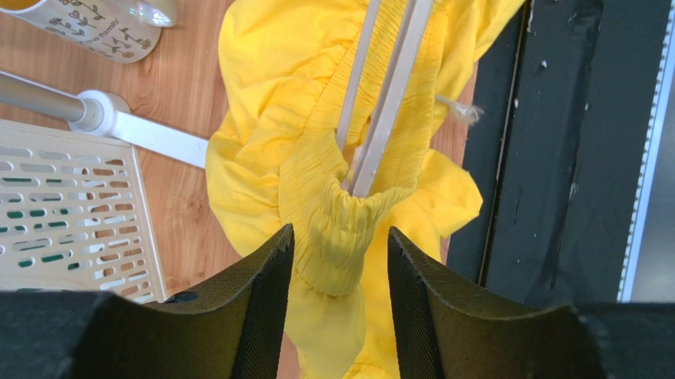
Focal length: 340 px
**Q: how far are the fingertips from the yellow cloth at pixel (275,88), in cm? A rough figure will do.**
19

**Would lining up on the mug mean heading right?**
no

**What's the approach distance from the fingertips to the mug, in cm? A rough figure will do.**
24

